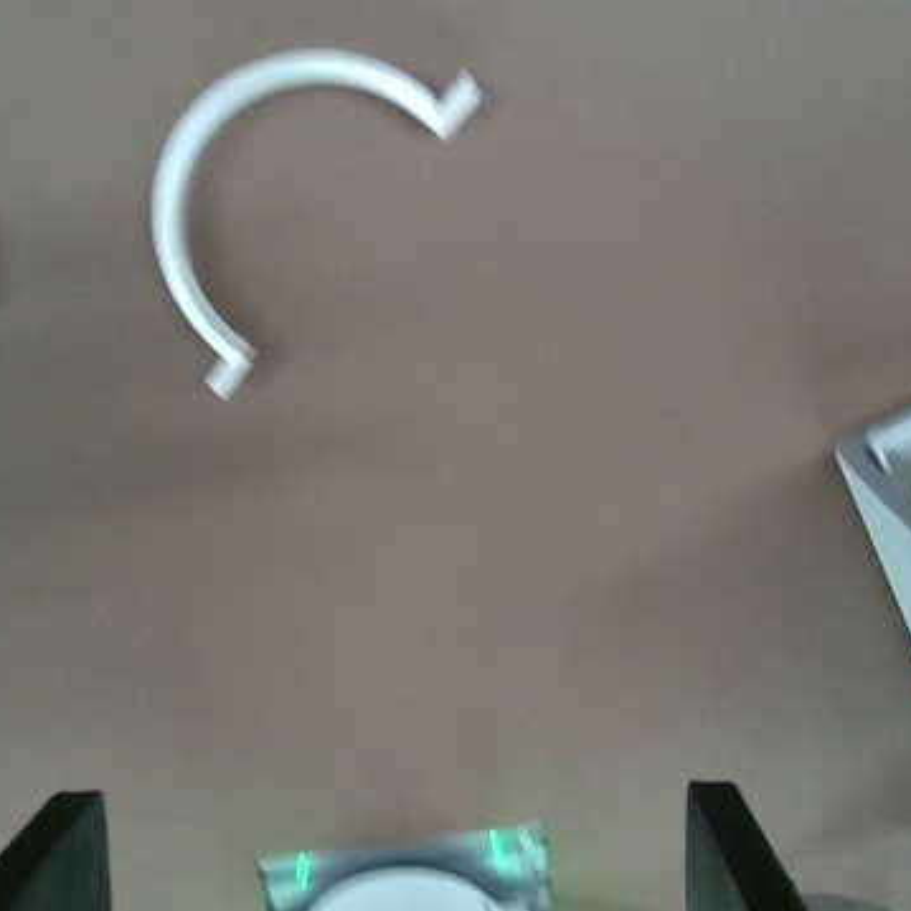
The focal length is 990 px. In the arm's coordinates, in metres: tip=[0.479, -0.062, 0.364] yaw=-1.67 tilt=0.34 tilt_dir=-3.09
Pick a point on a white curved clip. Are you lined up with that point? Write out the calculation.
White curved clip: at (295, 69)
Spot straight below the gripper: (404, 262)
Offset right in the image ≈ -0.047 m
Offset up in the image ≈ 0.094 m
Image right, in the arm's axes = (cos(yaw), sin(yaw)) = (cos(-1.67), sin(-1.67)) = (-0.099, -0.995)
Image up, in the arm's axes = (-sin(yaw), cos(yaw)) = (0.995, -0.099)
Move = offset right × image right + offset up × image up = -0.047 × (-0.099, -0.995) + 0.094 × (0.995, -0.099) = (0.098, 0.037) m
Goal = tip + move = (0.479, -0.062) + (0.098, 0.037) = (0.577, -0.025) m
Distance to move = √(0.098² + 0.037²) = 0.105 m
Lined up (within 0.02 m)? 0.105 ≥ 0.02, so no
